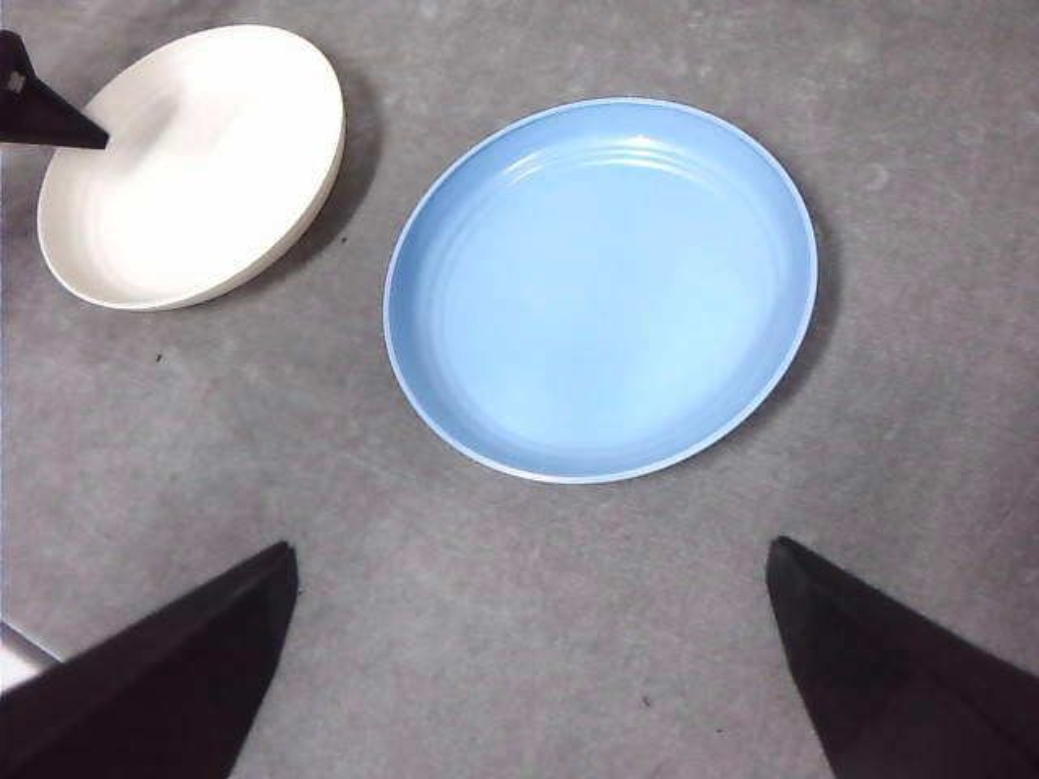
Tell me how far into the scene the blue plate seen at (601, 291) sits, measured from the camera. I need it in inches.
14.0 in
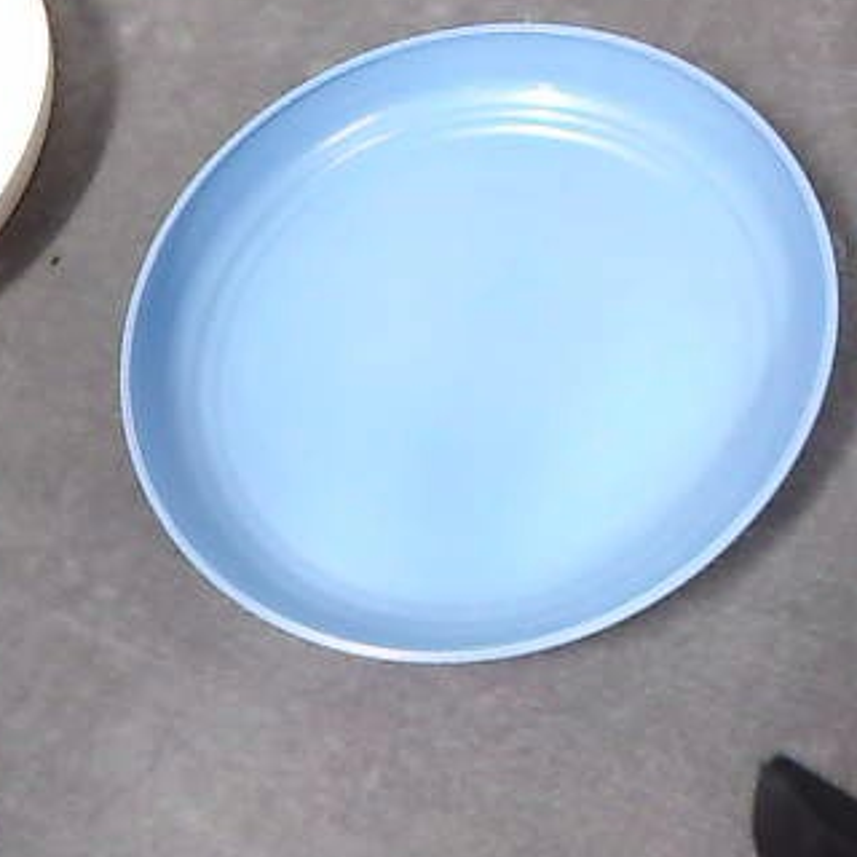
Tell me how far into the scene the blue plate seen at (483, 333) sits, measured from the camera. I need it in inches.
14.0 in
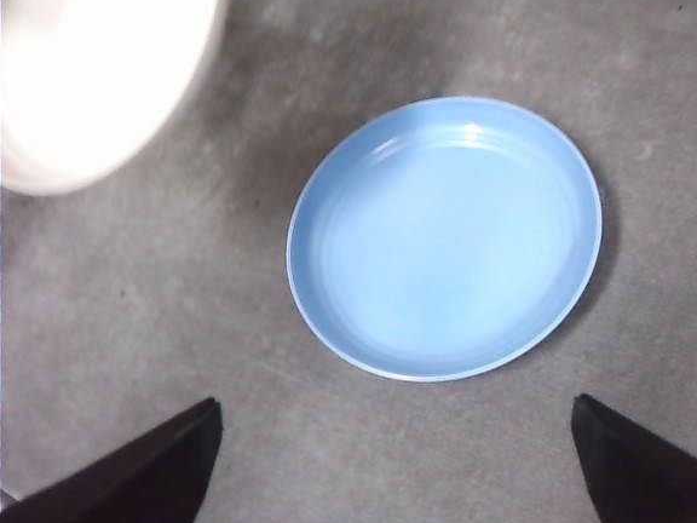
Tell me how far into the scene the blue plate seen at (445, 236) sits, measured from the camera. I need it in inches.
14.2 in
